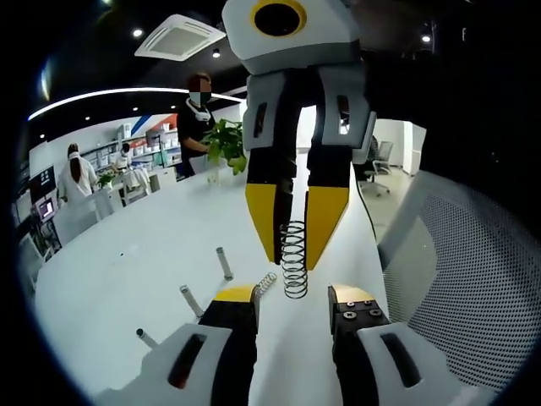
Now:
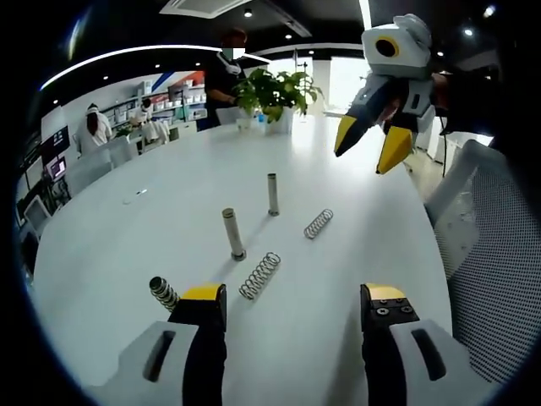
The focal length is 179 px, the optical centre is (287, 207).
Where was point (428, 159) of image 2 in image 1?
[404, 175]
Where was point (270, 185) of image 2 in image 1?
[220, 258]
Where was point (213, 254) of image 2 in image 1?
[182, 313]
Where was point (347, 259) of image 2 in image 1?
[285, 315]
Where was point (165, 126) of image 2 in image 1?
[145, 174]
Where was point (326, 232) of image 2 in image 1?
[270, 292]
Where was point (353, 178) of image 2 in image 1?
hidden
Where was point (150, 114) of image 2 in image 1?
[129, 159]
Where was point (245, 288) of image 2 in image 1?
hidden
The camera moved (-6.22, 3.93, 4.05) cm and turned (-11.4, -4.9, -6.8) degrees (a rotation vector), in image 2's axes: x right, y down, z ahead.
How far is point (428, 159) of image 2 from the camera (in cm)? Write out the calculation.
In image 1: (404, 175)
Lens distortion: too large to triangulate
Estimated depth ~ 314.2 cm
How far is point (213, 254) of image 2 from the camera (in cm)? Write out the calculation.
In image 1: (182, 313)
Lens distortion: too large to triangulate
Estimated depth ~ 18.2 cm
